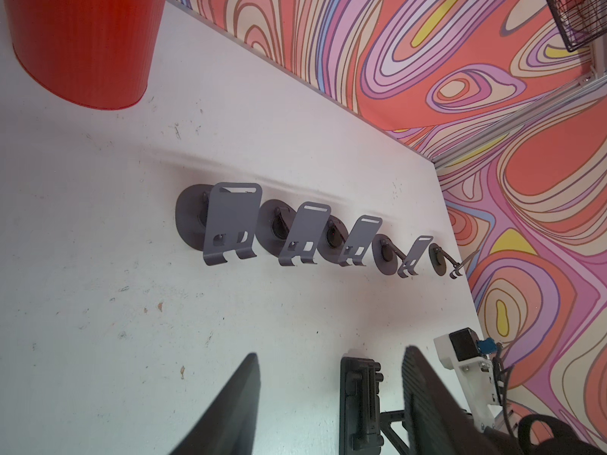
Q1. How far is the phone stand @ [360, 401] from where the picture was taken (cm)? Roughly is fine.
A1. 36 cm

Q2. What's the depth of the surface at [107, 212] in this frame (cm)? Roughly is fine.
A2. 27 cm

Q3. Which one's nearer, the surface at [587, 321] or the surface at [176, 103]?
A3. The surface at [176, 103]

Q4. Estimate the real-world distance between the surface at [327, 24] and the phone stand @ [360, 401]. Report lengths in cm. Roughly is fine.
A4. 60 cm

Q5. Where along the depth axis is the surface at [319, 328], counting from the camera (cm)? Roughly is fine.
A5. 37 cm

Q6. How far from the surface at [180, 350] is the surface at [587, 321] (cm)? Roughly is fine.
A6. 87 cm

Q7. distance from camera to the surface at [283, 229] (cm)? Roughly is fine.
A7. 38 cm

